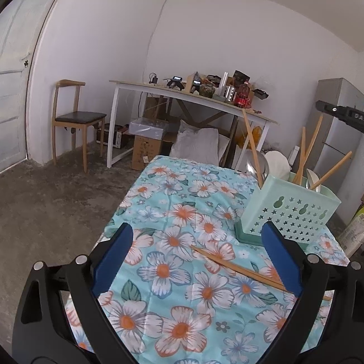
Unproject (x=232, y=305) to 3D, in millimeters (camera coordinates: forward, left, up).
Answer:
(174, -61, -162)

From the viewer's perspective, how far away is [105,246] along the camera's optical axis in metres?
0.08

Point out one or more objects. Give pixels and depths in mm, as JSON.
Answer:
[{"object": "chopsticks", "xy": [238, 268], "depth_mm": 232}, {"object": "tablecloth", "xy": [185, 280], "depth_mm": 199}, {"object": "holder", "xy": [289, 210], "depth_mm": 254}]

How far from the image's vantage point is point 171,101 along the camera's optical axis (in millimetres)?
2125

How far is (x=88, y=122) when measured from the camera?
1.09 metres

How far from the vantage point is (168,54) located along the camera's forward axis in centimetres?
196.3

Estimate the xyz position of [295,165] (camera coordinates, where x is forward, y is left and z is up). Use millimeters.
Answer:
(1985, -1549, 220)

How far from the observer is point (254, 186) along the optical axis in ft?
1.57

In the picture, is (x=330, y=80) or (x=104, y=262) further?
(x=330, y=80)

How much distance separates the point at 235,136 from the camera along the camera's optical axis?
1.99 m

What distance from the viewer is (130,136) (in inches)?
78.38

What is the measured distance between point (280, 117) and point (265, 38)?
1202mm

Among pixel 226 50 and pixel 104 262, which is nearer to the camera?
pixel 104 262

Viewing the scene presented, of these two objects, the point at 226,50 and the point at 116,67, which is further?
the point at 226,50

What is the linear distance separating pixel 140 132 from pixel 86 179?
579 mm

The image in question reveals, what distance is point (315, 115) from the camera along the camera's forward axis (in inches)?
65.09

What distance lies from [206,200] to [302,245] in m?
0.24

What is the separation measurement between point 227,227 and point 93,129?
1962mm
